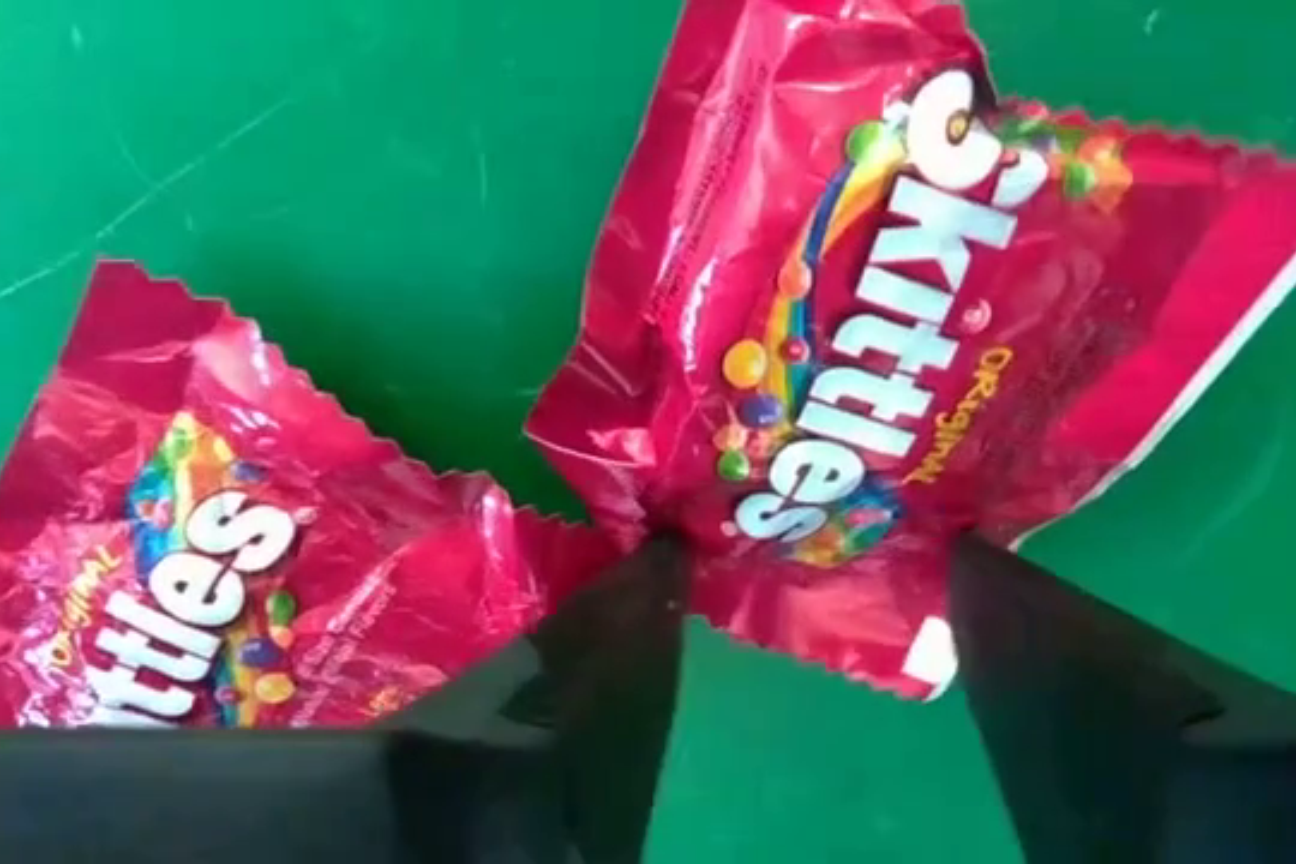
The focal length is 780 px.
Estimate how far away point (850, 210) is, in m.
0.075
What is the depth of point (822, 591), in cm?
10.3
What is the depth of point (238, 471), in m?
0.087
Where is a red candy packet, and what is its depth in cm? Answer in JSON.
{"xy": [937, 277], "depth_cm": 7.8}
